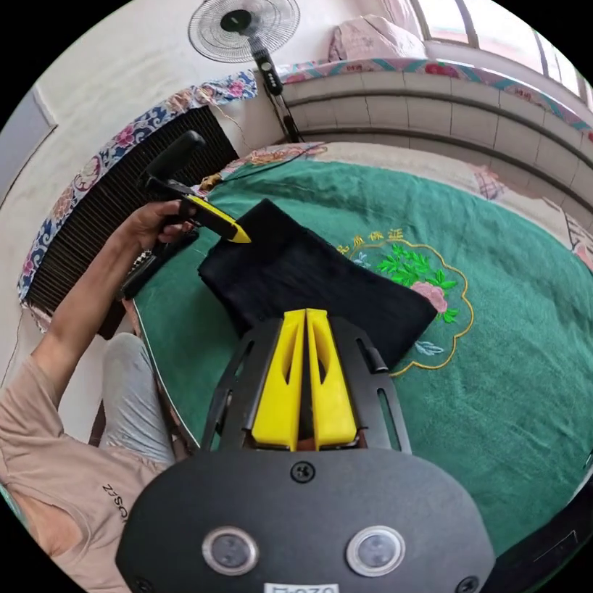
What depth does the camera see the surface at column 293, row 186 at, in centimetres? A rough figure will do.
54 cm

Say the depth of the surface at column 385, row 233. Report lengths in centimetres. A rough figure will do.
35 cm

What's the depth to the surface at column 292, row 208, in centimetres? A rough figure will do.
50 cm

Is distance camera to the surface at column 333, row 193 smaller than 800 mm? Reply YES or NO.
YES

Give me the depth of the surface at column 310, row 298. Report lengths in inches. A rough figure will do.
12 in

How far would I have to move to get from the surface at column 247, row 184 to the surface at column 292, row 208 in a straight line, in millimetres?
291 mm

